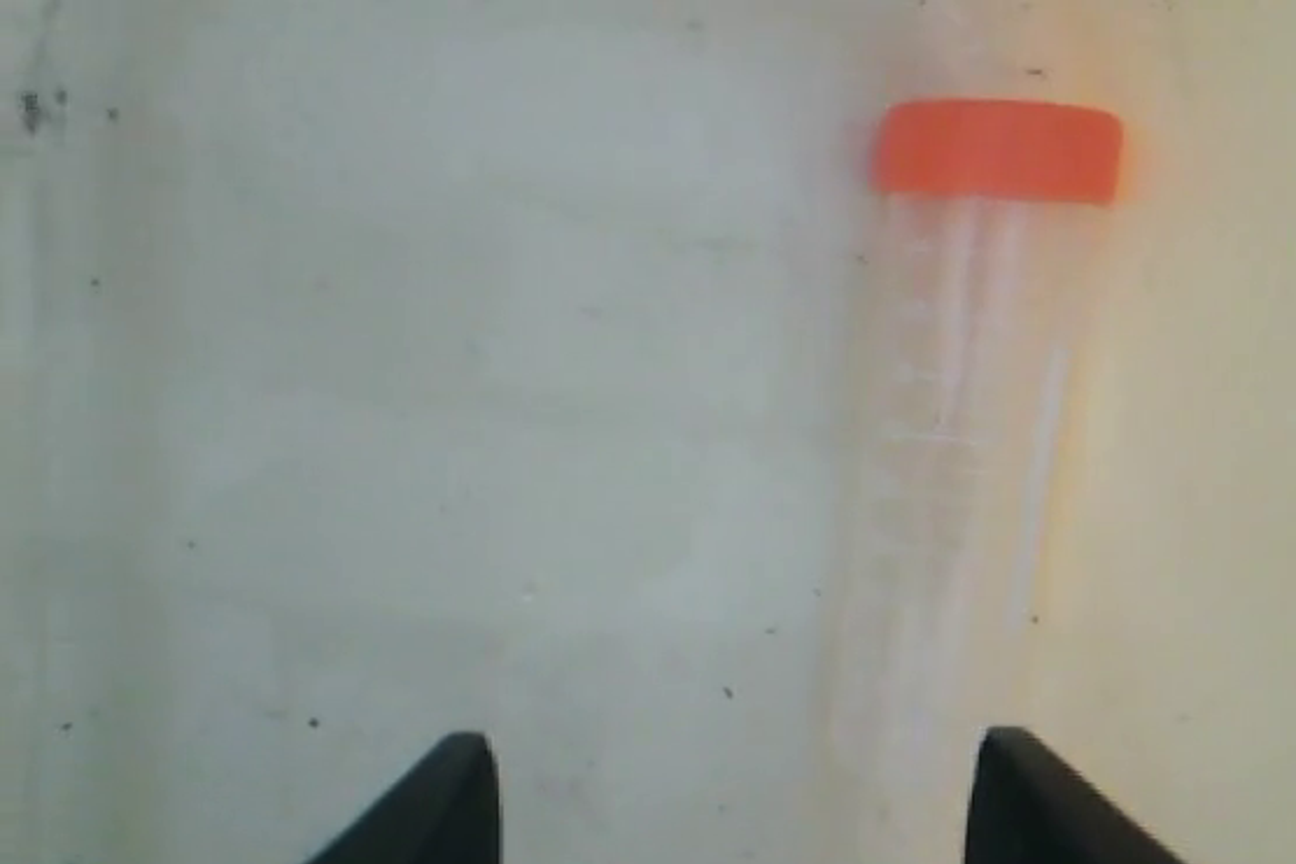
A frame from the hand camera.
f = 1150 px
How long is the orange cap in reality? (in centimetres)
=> 3.5
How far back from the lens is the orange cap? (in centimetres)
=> 16.3
